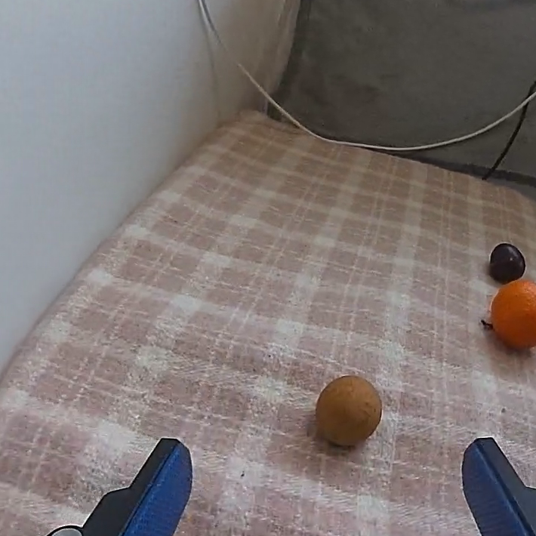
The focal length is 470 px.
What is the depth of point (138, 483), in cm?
8.8
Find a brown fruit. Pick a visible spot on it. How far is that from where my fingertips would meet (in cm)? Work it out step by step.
Where the fingertips would meet: at (327, 444), depth ≈ 13.1 cm
Brown fruit: at (349, 411), depth ≈ 16.9 cm
Forward = object depth - fingertip depth = 16.9 - 13.1 = 3.8 cm
Right of the fingertips ≈ 0.8 cm
Down from the fingertips ≈ -0.3 cm
Distance = sqrt(forward^2 + right^2 + down^2) = sqrt(3.8^2 + 0.8^2 + (-0.3)^2) = 3.9 cm
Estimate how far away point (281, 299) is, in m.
0.231
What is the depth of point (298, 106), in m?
0.400
